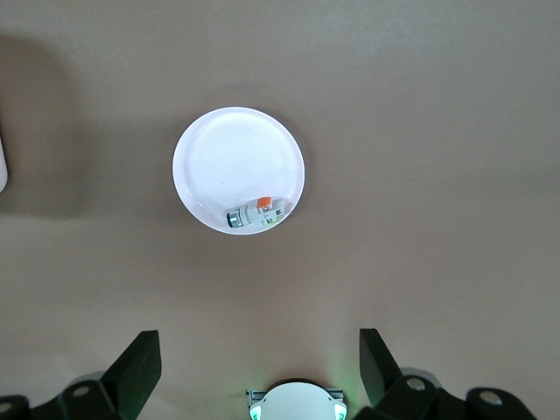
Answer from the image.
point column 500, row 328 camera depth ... 23.1 inches
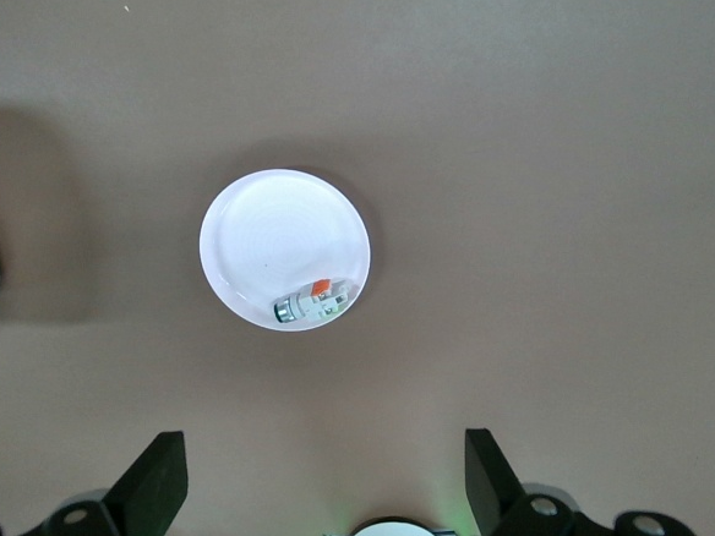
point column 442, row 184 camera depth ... 19.3 inches
